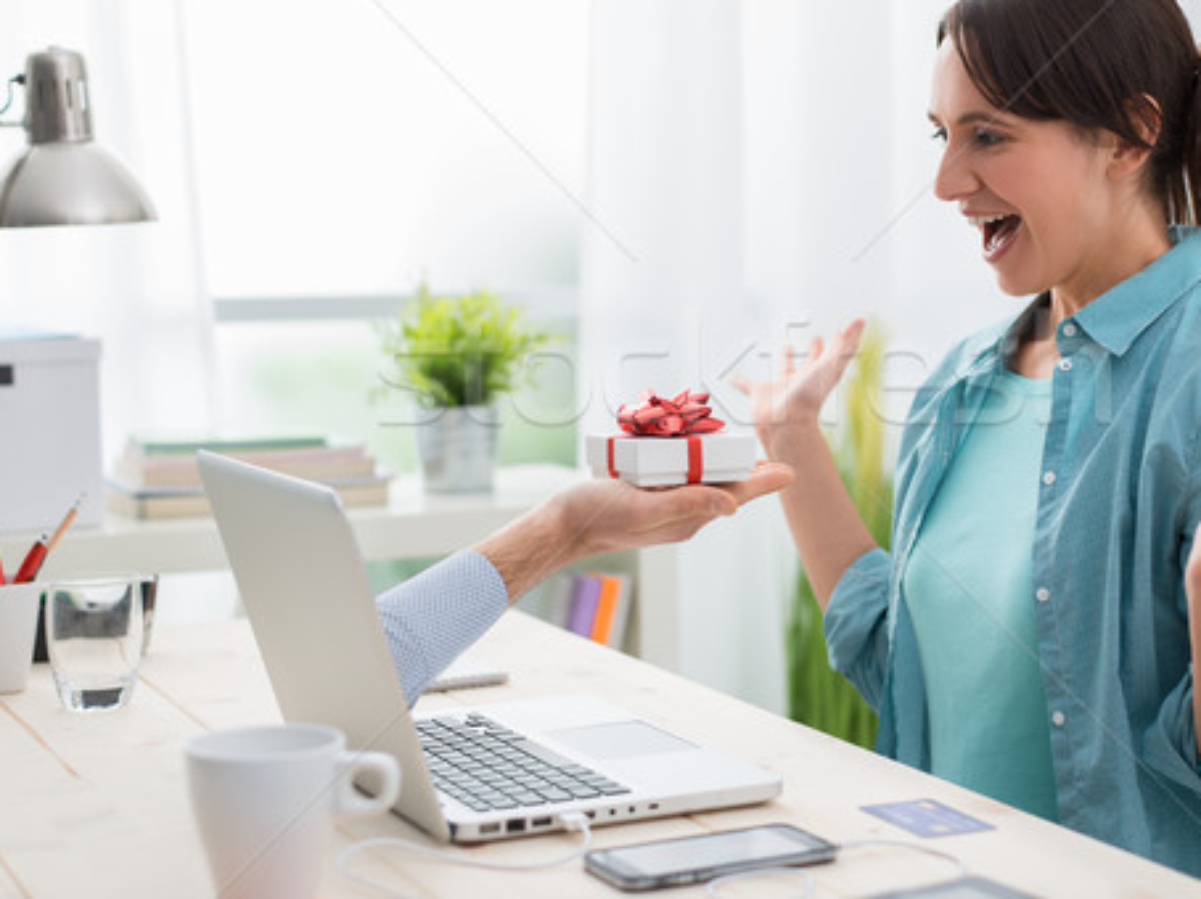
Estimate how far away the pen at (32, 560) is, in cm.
162.6
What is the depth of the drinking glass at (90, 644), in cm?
146.8
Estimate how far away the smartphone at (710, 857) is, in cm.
106.0
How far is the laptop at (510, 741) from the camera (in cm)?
116.8
